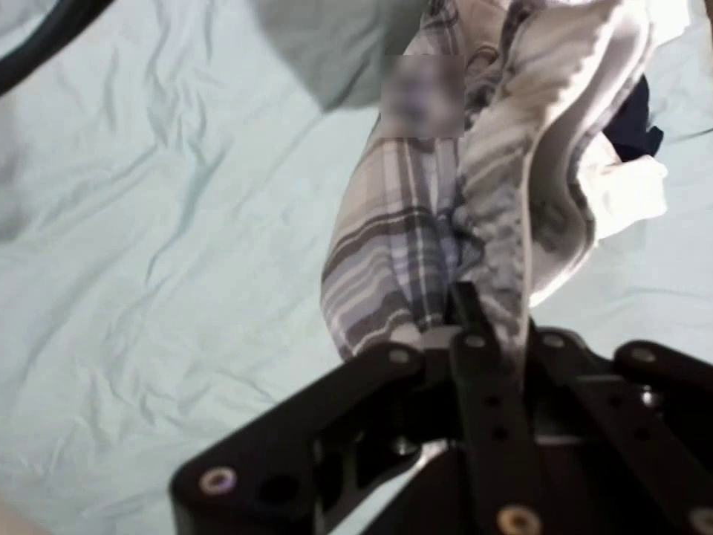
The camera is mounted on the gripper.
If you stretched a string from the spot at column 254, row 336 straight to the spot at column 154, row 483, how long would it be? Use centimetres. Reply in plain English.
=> Best guess: 37.4 cm.
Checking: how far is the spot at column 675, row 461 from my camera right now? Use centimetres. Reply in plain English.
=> It's 7.8 cm away.
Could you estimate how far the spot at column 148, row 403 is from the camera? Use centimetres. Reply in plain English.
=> Its depth is about 96.4 cm.
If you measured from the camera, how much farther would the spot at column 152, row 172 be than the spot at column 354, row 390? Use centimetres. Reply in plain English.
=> Roughly 69.4 cm farther from the camera.
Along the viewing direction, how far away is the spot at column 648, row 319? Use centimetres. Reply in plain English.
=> Roughly 95.2 cm.
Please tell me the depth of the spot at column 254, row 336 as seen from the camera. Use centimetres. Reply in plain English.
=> Estimated at 92.9 cm.
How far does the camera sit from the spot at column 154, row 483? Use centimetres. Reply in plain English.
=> I'd estimate 104.5 cm.
